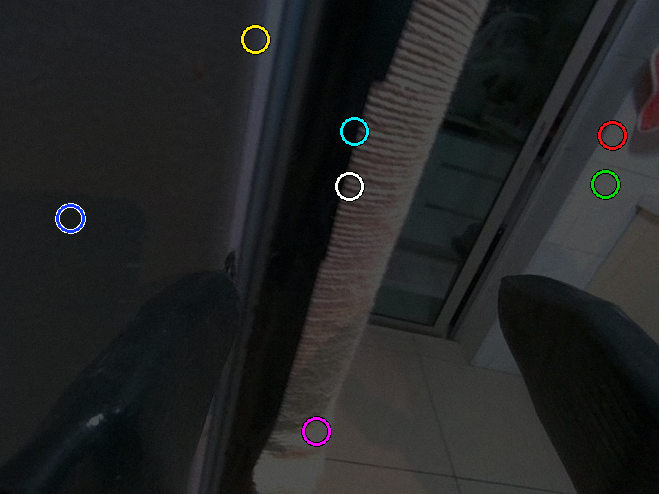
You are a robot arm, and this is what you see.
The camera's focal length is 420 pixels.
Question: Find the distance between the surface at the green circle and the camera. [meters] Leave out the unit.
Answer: 1.087

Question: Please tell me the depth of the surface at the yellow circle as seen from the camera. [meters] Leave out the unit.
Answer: 0.079

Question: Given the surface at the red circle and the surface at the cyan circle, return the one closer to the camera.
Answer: surface at the cyan circle

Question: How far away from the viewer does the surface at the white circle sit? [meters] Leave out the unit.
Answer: 0.085

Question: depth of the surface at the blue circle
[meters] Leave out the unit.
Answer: 0.091

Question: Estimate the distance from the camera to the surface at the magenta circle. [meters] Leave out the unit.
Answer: 0.130

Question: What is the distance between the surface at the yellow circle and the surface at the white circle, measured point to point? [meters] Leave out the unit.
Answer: 0.033

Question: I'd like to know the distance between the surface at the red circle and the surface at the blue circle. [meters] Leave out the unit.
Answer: 1.219

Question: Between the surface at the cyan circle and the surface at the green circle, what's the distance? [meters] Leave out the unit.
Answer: 1.237

